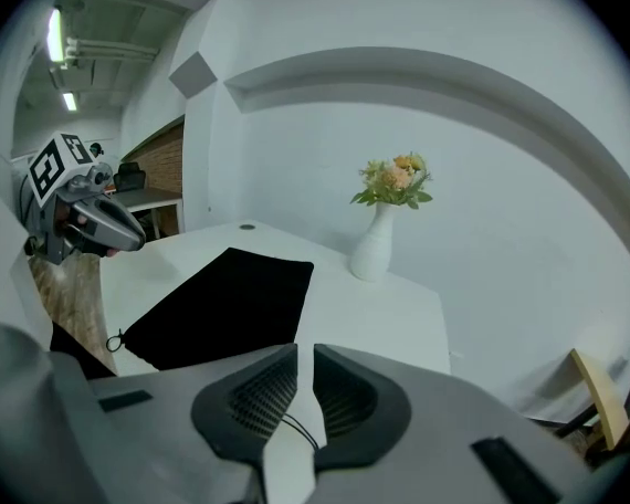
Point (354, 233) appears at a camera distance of 71.1 cm.
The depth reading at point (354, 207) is 67.9 cm.
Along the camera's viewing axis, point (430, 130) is 46.2 cm out.
